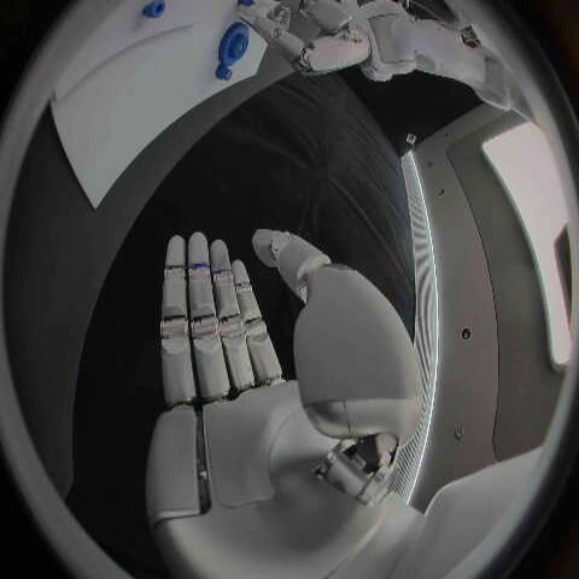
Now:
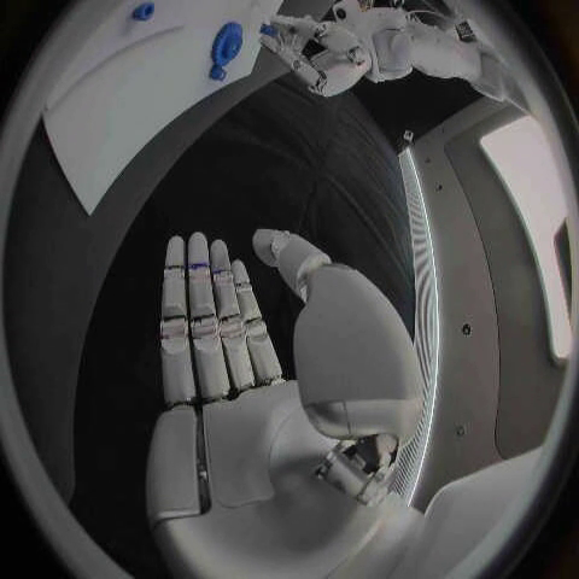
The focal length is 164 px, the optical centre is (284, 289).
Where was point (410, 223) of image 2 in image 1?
[411, 225]
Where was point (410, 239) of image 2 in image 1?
[411, 241]
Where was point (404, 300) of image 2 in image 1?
[404, 302]
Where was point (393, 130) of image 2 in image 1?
[396, 133]
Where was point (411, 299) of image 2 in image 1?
[412, 301]
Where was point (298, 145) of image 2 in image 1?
[300, 145]
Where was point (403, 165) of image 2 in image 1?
[405, 168]
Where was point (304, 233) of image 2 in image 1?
[305, 233]
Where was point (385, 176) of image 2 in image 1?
[386, 178]
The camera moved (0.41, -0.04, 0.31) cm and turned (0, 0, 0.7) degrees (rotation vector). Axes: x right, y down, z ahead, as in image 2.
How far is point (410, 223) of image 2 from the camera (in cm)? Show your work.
Match in image 1: (411, 225)
Lens distortion: too large to triangulate
Depth: about 152.8 cm
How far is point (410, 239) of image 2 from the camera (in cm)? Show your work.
Match in image 1: (411, 241)
Lens distortion: too large to triangulate
Depth: about 147.0 cm
